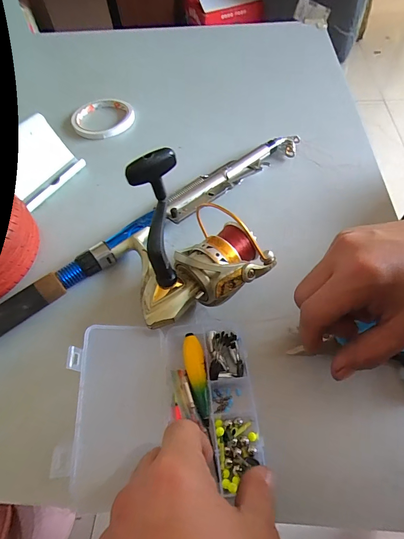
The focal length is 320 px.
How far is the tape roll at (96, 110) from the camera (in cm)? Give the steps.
Edges: (72, 127), (134, 110)
Physical span ≈ 9.4 cm
Apparent span = √((134 - 72)² + (127 - 110)²) = 64 px
Depth = focal length · physical span / apparent span = 320 · 9.4 / 64 = 47.0 cm
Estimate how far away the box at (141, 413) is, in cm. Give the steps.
Edges: (72, 444), (262, 444)
Physical span ≈ 14.2 cm
Apparent span = 262 - 72 = 190 px
Depth = focal length · physical span / apparent span = 320 · 14.2 / 190 = 23.9 cm
